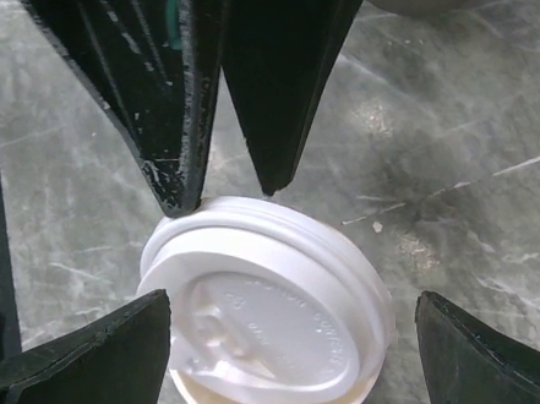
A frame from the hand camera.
Prompt: How wide does the white lid seen at (283, 318) measure (cm)? Just the number.
Response: 8.6

Prompt: How far off is the white lid seen at (283, 318) from whoever took this picture (cm)? Just the number.
Response: 15.0

